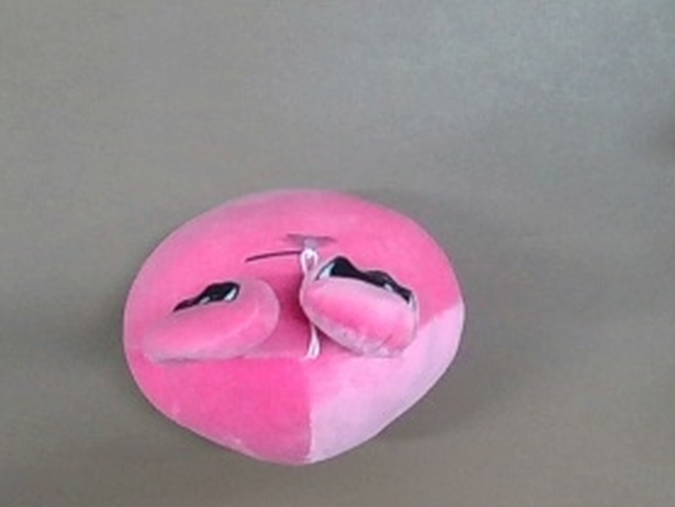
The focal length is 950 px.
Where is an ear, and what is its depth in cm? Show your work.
Location: (222, 322)
Edges: (148, 359), (275, 296)
Apparent size = sqrt((275 - 148)**2 + (359 - 296)**2) = 142 px
Real size ~ 6.2 cm
Depth = focal length * real size / apparent size = 950 * 6.2 / 142 = 41.5 cm
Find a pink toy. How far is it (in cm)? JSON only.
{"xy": [293, 318], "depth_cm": 45.1}
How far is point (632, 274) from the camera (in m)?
0.593
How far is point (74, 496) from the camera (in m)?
0.635
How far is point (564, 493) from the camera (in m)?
0.624
